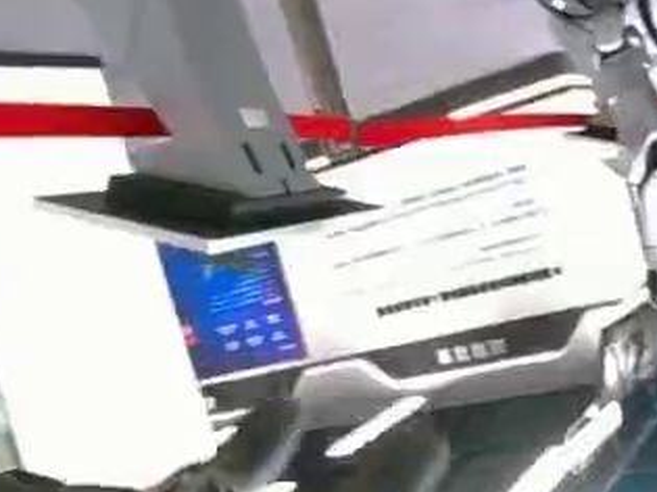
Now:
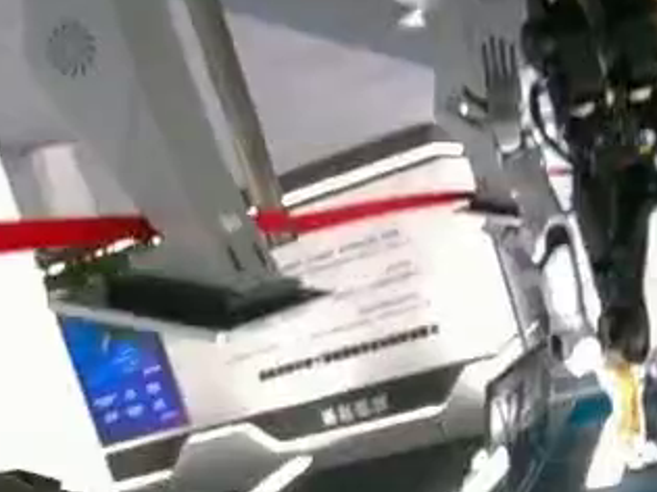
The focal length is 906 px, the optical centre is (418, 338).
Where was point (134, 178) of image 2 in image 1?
[142, 63]
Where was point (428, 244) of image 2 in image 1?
[547, 179]
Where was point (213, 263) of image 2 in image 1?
[225, 162]
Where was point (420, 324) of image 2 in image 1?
[542, 265]
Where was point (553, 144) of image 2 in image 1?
out of view
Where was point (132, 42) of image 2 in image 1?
out of view
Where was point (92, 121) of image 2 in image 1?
out of view
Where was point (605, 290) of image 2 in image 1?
out of view
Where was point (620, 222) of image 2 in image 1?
out of view
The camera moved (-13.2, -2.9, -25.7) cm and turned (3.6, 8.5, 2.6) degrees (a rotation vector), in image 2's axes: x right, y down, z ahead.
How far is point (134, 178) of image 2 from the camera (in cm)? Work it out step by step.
Match in image 1: (142, 63)
Lens distortion: small
Without the rotation = (142, 63) rotated by (-3.6, -8.5, -2.6) degrees = (-19, 126)
Disparity in x = -19 − 134 = -153 px
Pixels from centre = -19 − 418 = -437 px
Depth = (focal length × move right − pixels from centre × move ahead) ÷ disparity = (906 × (-13.2) − (-437) × (-25.7)) ÷ (-153) = (-11959.2 − 11230.9) ÷ (-153) = -23190.1 ÷ (-153) = 151.6 cm
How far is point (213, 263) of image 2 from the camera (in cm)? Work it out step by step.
Match in image 1: (225, 162)
Lens distortion: small
Without the rotation = (225, 162) rotated by (-3.6, -8.5, -2.6) degrees = (75, 226)
Disparity in x = 75 − 213 = -138 px
Pixels from centre = 75 − 418 = -343 px
Depth = (focal length × move right − pixels from centre × move ahead) ÷ disparity = (906 × (-13.2) − (-343) × (-25.7)) ÷ (-138) = (-11959.2 − 8815.1) ÷ (-138) = -20774.3 ÷ (-138) = 150.5 cm
